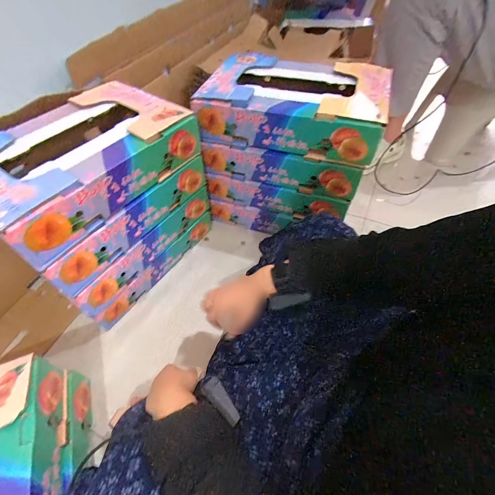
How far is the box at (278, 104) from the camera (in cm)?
66.2
